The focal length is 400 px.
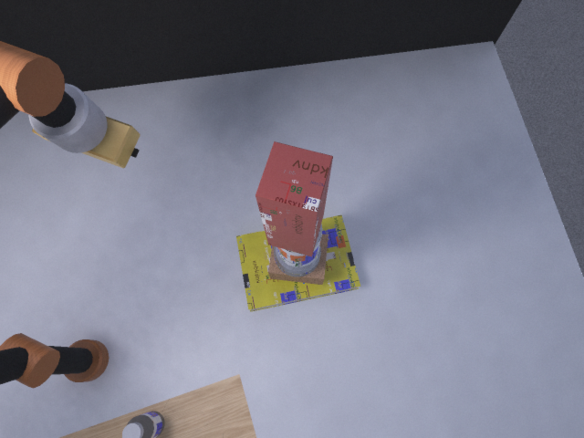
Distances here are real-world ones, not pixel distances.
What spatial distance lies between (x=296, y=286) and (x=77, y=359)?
1.334 ft

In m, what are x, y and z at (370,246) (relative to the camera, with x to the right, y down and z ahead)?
(0.166, 0.059, 0.848)

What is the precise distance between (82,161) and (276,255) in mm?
542

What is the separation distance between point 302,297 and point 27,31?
76.7 cm

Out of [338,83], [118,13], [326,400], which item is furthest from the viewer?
[338,83]

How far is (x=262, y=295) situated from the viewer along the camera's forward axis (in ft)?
2.579

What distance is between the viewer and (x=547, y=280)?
0.817 meters

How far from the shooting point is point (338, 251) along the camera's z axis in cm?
81.3

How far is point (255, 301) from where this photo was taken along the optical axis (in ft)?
2.566

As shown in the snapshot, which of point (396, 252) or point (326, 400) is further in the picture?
point (396, 252)

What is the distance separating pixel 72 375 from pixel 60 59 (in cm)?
66.6

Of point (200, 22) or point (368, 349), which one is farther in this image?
point (200, 22)

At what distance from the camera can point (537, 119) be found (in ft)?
6.533

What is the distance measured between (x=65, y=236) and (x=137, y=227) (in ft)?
0.509

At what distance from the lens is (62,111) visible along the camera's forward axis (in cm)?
44.7

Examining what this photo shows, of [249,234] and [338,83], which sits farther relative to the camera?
[338,83]

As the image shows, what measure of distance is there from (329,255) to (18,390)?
0.649 meters

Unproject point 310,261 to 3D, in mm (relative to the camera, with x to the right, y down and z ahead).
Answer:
(32, 73, 688)

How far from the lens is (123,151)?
20.53 inches

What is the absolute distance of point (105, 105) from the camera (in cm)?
97.9

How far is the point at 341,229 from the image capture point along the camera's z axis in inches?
32.61

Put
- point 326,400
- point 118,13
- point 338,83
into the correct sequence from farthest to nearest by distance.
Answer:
point 338,83, point 118,13, point 326,400

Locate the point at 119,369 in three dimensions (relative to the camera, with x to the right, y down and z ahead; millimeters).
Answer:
(-331, 289, 775)
